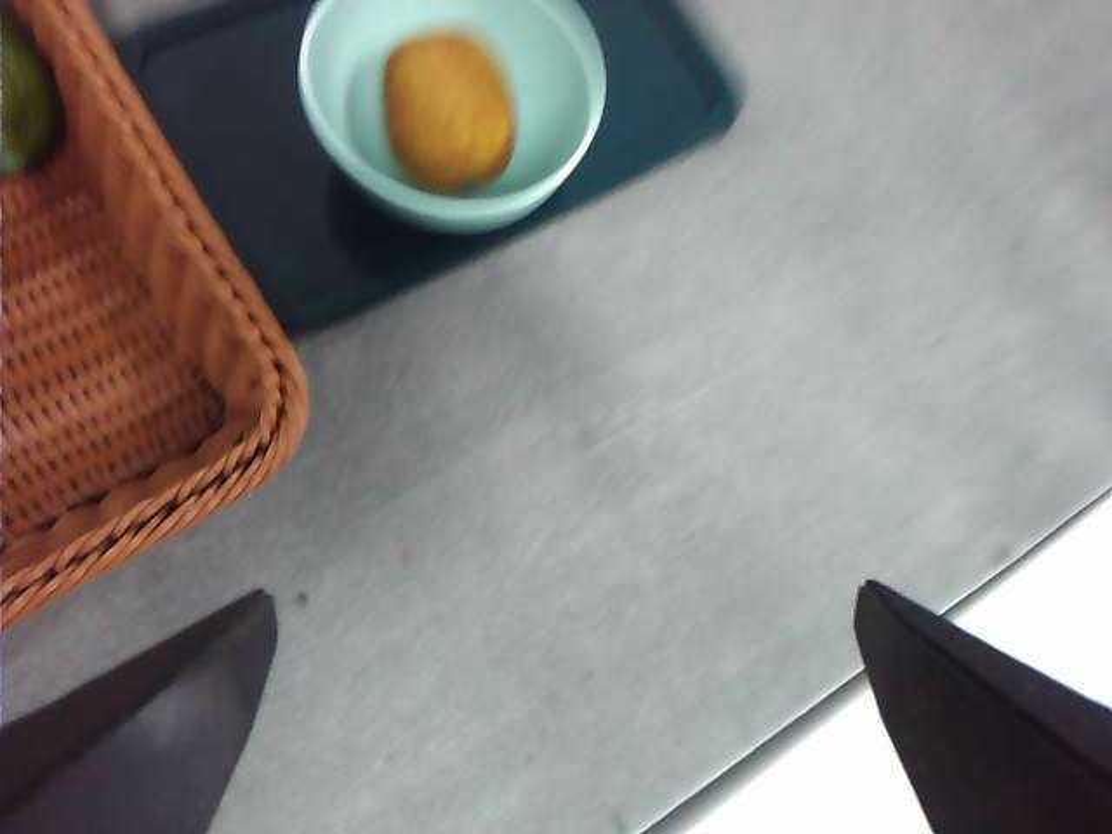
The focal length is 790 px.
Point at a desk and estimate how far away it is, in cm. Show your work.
Location: (661, 487)
Edge pixels: (480, 259), (844, 680)
Apparent size = √((844 − 480)² + (680 − 259)²) = 557 px
Physical size ≈ 25.2 cm
Distance from the camera = focal length × physical size ÷ apparent size = 790 × 25.2 ÷ 557 = 35.7 cm
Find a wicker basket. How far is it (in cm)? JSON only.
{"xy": [105, 348], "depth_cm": 31.8}
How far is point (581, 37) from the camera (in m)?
0.338
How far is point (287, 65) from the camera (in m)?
0.369
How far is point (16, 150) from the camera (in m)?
0.295
